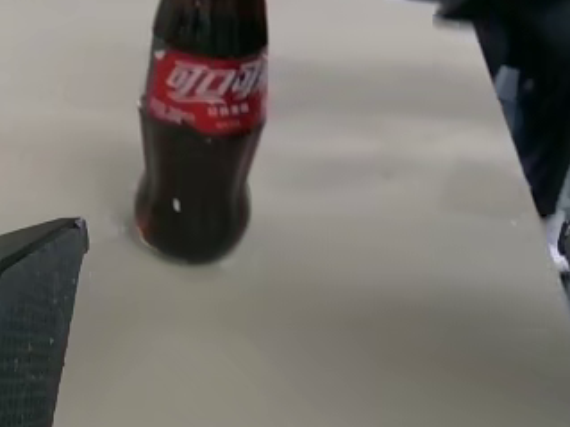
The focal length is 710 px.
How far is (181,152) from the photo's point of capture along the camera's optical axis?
0.297 metres

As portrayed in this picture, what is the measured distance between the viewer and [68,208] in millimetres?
350

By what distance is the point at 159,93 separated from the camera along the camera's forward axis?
28.8 centimetres

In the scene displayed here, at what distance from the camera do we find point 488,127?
493mm

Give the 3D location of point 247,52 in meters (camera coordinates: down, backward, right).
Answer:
(-0.064, -0.279, -0.015)

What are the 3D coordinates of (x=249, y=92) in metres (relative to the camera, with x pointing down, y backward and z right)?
(-0.050, -0.289, -0.015)

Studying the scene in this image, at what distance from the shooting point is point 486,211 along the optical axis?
0.412 metres

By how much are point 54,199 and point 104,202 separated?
0.025 metres

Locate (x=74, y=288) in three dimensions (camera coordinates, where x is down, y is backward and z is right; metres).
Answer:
(0.011, -0.099, -0.029)

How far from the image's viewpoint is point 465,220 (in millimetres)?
401

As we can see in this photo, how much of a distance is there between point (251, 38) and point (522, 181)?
0.239m

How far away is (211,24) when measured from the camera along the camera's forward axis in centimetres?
27.0

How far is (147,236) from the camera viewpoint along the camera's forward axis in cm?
32.8

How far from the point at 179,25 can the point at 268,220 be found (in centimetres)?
12.6

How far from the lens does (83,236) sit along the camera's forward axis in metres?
0.103
